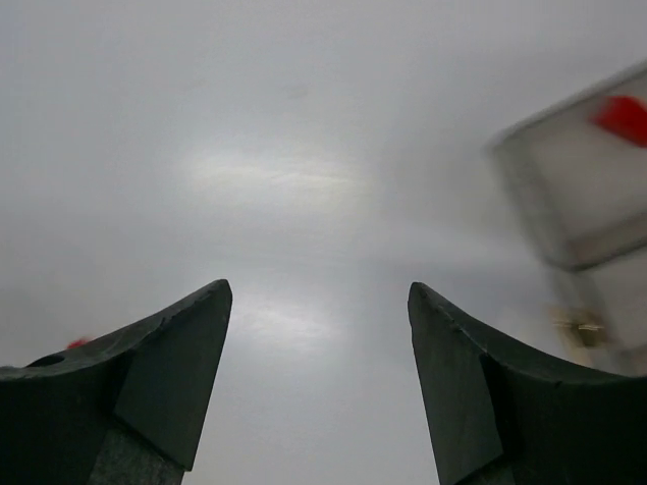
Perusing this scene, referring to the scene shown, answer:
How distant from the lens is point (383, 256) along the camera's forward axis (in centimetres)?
26.9

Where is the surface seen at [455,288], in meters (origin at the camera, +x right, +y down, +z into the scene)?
(0.087, 0.030, 0.261)

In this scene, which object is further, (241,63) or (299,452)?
(299,452)

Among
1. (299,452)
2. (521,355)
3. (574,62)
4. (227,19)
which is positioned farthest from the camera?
(299,452)

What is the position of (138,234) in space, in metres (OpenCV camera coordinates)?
(-0.143, -0.006, 0.310)

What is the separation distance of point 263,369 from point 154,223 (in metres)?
0.138

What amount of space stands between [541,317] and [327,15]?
0.781 feet

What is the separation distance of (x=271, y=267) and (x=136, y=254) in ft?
0.366

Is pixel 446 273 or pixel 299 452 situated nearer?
pixel 446 273

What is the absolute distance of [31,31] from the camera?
0.309m

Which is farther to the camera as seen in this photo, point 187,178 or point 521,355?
point 187,178

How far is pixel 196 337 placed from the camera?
0.378 feet

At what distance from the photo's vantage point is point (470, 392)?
81mm

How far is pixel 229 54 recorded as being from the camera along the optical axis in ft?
0.902

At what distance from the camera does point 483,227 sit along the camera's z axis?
25.2cm

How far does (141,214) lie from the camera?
0.307 metres

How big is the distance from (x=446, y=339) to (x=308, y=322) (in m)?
0.198

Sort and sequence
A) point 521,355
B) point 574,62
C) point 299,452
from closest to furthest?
point 521,355 < point 574,62 < point 299,452

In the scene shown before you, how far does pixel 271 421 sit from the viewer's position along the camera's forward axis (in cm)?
30.5

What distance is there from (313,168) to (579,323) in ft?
0.648

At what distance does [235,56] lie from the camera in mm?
274

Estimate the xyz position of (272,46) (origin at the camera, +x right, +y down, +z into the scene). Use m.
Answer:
(-0.034, -0.132, 0.268)

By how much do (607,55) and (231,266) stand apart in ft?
0.893
